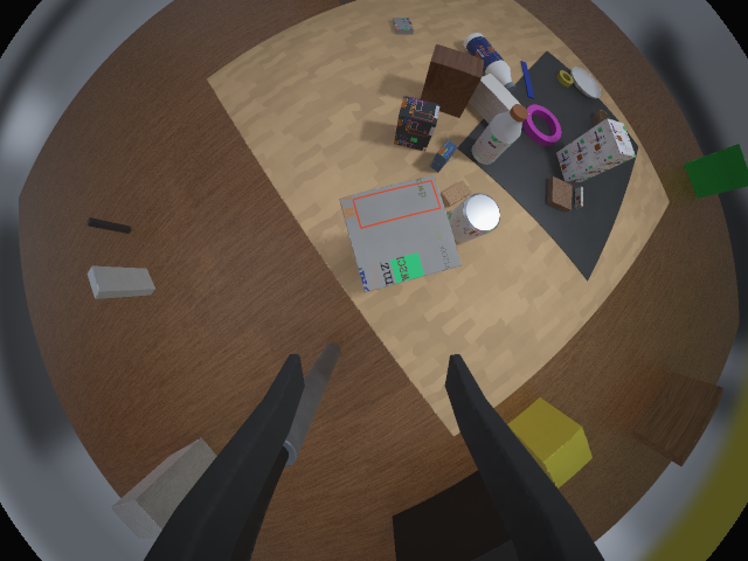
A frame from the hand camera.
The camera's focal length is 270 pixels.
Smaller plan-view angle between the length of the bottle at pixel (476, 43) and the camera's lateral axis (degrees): 67
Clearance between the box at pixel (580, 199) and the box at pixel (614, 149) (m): 0.02
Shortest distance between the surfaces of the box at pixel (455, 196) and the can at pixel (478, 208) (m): 0.01
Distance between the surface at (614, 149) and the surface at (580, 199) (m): 0.17
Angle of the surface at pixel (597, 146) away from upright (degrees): 0
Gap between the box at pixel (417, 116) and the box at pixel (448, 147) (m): 0.03
